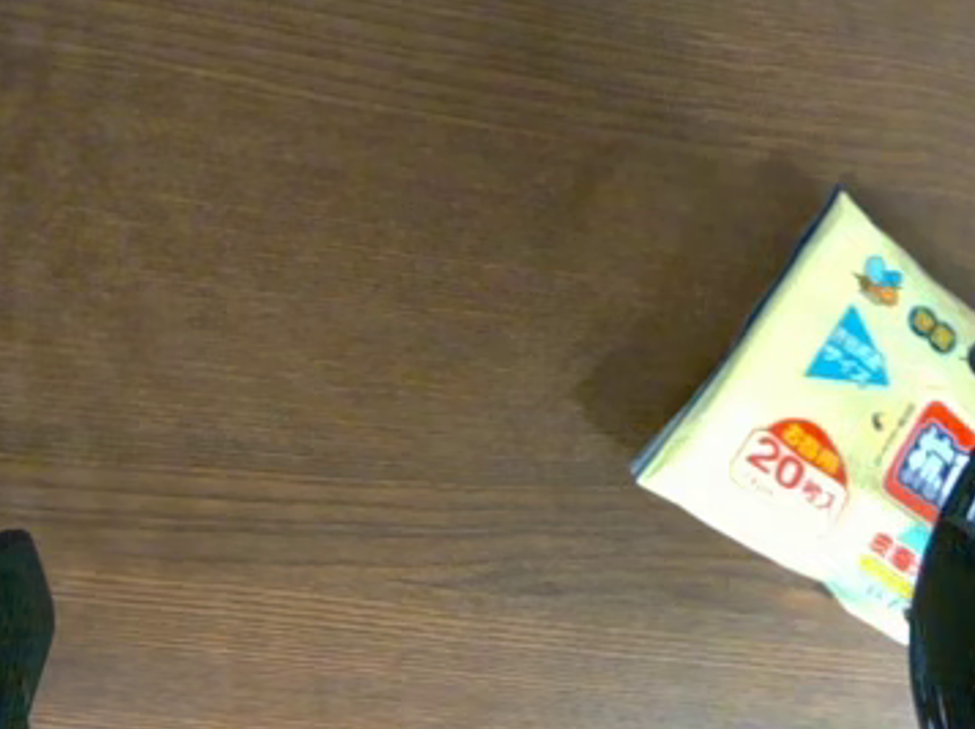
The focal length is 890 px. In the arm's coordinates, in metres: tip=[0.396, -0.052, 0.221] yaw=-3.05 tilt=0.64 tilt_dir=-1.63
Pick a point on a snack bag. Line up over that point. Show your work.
Snack bag: pixel (812, 449)
Spot straight below the gripper: (414, 467)
Gap right in the picture ≈ 0.139 m
Gap up in the picture ≈ 0.007 m
Picture right, in the arm's axes = (cos(yaw), sin(yaw)) = (cos(-3.05), sin(-3.05)) = (-0.996, -0.091)
Picture up, in the arm's axes = (-sin(yaw), cos(yaw)) = (0.091, -0.996)
Move = gap right × picture right + gap up × picture up = 0.139 × (-0.996, -0.091) + 0.007 × (0.091, -0.996) = (-0.138, -0.020) m
Target = tip + move = (0.396, -0.052) + (-0.138, -0.020) = (0.258, -0.072) m
Distance to move = √((-0.138)² + (-0.020)²) = 0.139 m
Lined up to begin with (within 0.02 m)? 0.139 ≥ 0.02, so no
